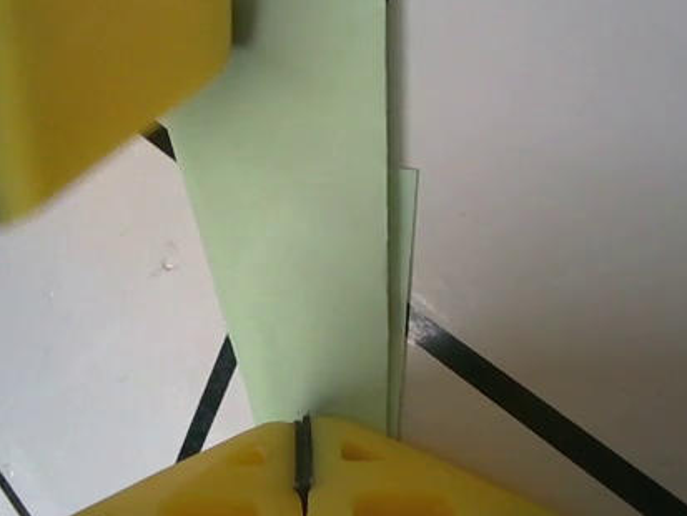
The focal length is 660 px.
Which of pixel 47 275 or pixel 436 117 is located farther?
pixel 47 275

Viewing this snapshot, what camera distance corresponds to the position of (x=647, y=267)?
0.070 metres

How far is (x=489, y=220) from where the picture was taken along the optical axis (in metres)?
0.078

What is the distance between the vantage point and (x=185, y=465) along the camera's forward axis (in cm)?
7.7

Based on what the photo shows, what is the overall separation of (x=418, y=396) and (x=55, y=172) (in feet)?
0.171

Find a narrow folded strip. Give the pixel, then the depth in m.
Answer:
(293, 162), 0.092 m

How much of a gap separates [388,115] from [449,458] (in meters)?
0.044

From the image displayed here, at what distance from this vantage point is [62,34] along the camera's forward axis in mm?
62

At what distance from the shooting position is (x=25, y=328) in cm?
14.0

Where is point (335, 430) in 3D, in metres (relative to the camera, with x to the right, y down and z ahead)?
(-0.001, 0.022, 0.086)

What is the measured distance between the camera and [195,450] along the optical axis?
113 millimetres

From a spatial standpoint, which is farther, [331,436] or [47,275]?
[47,275]

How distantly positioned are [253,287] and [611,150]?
5.3 cm

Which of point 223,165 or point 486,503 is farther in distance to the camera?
point 223,165

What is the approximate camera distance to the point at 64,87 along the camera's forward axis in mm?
64

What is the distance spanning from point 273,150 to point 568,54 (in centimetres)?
4.1

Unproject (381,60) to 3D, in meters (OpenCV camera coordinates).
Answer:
(0.005, -0.025, 0.082)

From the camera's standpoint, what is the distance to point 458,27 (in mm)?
77
